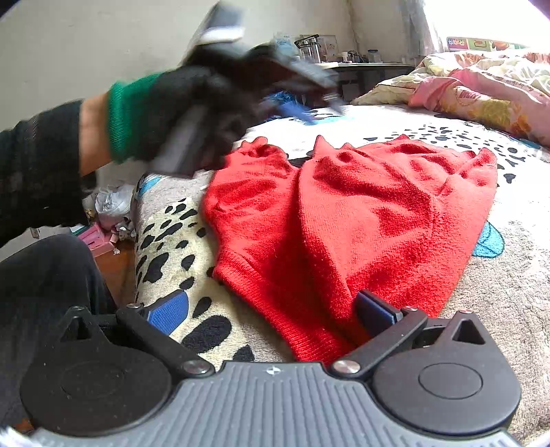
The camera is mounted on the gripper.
Between the spot at (338, 18) and the red sweater located at (360, 214), the greater distance from the camera belongs to the spot at (338, 18).
Of the spot at (223, 390) and the spot at (197, 82), the one farther from the camera is the spot at (197, 82).
Seen from the camera, the spot at (169, 159) lies at a depth of 0.20 m.
In this photo, of the spot at (91, 85) and the spot at (108, 110), the one closer to the camera is the spot at (108, 110).
Measured from the camera, the spot at (261, 328) is 0.16 m away.
